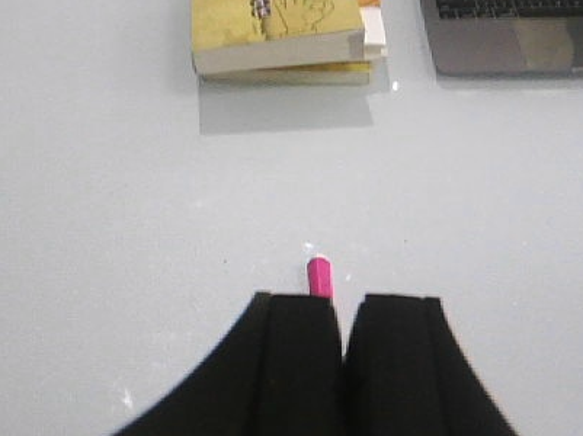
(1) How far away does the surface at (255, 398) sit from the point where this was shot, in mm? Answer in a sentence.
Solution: Its depth is about 89 mm.
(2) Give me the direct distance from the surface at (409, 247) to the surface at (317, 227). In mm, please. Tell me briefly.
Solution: Around 68 mm, point to point.
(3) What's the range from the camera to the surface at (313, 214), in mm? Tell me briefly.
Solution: Looks like 527 mm.
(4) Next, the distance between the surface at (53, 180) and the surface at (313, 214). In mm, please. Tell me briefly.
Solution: Somewhere around 203 mm.
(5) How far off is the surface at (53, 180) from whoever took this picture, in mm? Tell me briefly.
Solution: 563 mm or so.
